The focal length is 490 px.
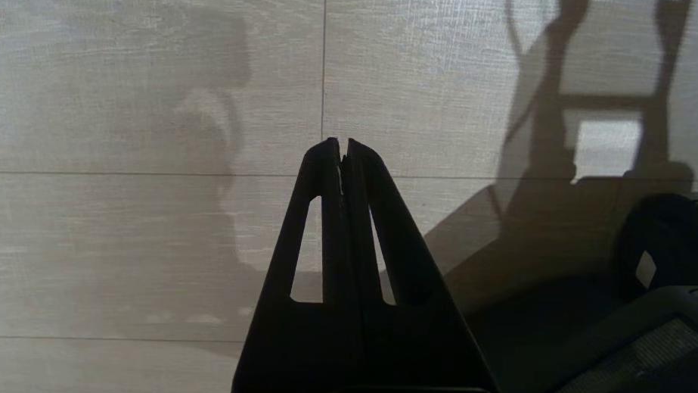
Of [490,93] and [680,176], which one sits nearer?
[490,93]

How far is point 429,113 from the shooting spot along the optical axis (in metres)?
0.447

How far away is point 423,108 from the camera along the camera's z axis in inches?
17.51

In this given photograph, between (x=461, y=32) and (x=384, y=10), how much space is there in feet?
0.225

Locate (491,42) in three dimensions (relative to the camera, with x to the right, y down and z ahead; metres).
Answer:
(0.120, -0.132, 0.425)

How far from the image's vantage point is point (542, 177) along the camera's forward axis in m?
0.483

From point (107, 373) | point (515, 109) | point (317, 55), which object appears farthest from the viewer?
point (107, 373)

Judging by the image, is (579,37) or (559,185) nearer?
(579,37)

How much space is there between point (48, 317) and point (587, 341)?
1.684 ft

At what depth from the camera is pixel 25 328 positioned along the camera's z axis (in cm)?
51.4

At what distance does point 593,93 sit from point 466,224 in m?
0.162

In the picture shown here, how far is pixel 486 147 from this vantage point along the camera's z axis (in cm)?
46.6

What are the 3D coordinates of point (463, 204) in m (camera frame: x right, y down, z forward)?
(0.109, 0.006, 0.489)

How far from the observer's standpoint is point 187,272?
498 mm

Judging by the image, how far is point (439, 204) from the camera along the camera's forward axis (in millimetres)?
487

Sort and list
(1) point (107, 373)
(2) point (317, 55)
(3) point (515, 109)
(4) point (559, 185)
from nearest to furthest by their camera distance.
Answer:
1. (2) point (317, 55)
2. (3) point (515, 109)
3. (4) point (559, 185)
4. (1) point (107, 373)

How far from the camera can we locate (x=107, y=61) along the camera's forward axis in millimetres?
403

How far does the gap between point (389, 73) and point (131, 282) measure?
33.6 centimetres

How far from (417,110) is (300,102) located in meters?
0.105

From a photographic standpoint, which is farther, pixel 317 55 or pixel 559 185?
pixel 559 185

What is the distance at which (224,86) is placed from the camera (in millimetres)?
421

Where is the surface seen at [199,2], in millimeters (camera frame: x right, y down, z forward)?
(-124, -161, 390)

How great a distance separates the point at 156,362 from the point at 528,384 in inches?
15.61
